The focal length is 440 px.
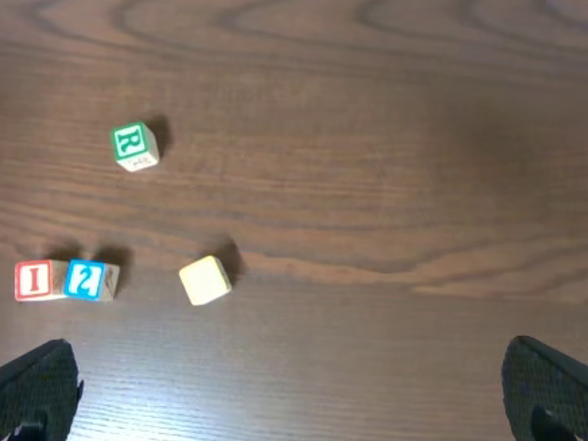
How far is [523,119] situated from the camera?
1.297 feet

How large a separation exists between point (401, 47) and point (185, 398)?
0.367m

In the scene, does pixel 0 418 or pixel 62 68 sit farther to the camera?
pixel 62 68

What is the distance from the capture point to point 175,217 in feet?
1.267

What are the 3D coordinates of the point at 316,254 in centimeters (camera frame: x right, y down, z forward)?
(1.9, 2.9, 37.7)

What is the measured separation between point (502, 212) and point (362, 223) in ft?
0.397

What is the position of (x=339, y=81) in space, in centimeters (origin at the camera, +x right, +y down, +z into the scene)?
(4.2, -13.0, 40.7)

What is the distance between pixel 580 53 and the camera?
407 millimetres

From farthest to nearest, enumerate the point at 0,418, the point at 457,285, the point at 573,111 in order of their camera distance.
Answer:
the point at 573,111 > the point at 457,285 > the point at 0,418

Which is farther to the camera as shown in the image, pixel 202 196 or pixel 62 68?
pixel 62 68

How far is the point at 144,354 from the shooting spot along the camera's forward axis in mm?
365

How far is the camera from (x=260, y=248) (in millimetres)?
379

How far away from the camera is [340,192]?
387 millimetres

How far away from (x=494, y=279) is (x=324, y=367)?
0.159 metres

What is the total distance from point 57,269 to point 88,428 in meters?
0.133

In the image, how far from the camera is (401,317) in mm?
366

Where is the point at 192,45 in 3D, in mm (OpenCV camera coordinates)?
(-99, -170, 418)

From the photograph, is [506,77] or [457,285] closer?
[457,285]

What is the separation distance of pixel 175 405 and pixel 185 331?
5.9cm

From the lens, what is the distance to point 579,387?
7.3 cm

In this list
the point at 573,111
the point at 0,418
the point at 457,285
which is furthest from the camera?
the point at 573,111

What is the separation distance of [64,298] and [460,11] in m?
0.451

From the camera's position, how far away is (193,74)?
41.2cm
